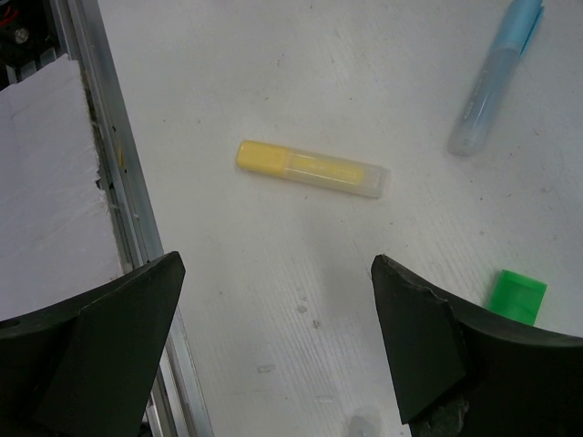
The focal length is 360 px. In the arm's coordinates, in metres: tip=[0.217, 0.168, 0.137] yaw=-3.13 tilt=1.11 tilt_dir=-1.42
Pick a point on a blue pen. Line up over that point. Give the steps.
Blue pen: pixel (523, 15)
Going straight down, the gripper lands at: (327, 278)
Error right in the image ≈ 0.140 m
Error up in the image ≈ 0.172 m
Image right, in the arm's axes = (cos(yaw), sin(yaw)) = (cos(-3.13), sin(-3.13)) = (-1.000, -0.012)
Image up, in the arm's axes = (-sin(yaw), cos(yaw)) = (0.012, -1.000)
Move = error right × image right + error up × image up = 0.140 × (-1.000, -0.012) + 0.172 × (0.012, -1.000) = (-0.138, -0.174) m
Goal = tip + move = (0.217, 0.168) + (-0.138, -0.174) = (0.079, -0.006) m
Distance to move = √((-0.138)² + (-0.174)²) = 0.222 m
Lined up before moving (within 0.02 m)? 0.222 ≥ 0.02, so no
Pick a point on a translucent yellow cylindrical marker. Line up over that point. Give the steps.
Translucent yellow cylindrical marker: pixel (351, 177)
Going straight down, the gripper lands at: (327, 278)
Error right in the image ≈ 0.021 m
Error up in the image ≈ 0.073 m
Image right, in the arm's axes = (cos(yaw), sin(yaw)) = (cos(-3.13), sin(-3.13)) = (-1.000, -0.012)
Image up, in the arm's axes = (-sin(yaw), cos(yaw)) = (0.012, -1.000)
Move = error right × image right + error up × image up = 0.021 × (-1.000, -0.012) + 0.073 × (0.012, -1.000) = (-0.020, -0.073) m
Goal = tip + move = (0.217, 0.168) + (-0.020, -0.073) = (0.197, 0.095) m
Distance to move = √((-0.020)² + (-0.073)²) = 0.076 m
Lined up before moving (within 0.02 m)? 0.076 ≥ 0.02, so no
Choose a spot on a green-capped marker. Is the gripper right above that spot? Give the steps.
Green-capped marker: pixel (516, 296)
Going straight down, the gripper lands at: (327, 278)
Error right in the image ≈ 0.119 m
Error up in the image ≈ -0.012 m
Image right, in the arm's axes = (cos(yaw), sin(yaw)) = (cos(-3.13), sin(-3.13)) = (-1.000, -0.012)
Image up, in the arm's axes = (-sin(yaw), cos(yaw)) = (0.012, -1.000)
Move = error right × image right + error up × image up = 0.119 × (-1.000, -0.012) + (-0.012) × (0.012, -1.000) = (-0.119, 0.011) m
Goal = tip + move = (0.217, 0.168) + (-0.119, 0.011) = (0.098, 0.179) m
Distance to move = √((-0.119)² + 0.011²) = 0.120 m
Lined up (within 0.02 m)? 0.120 ≥ 0.02, so no
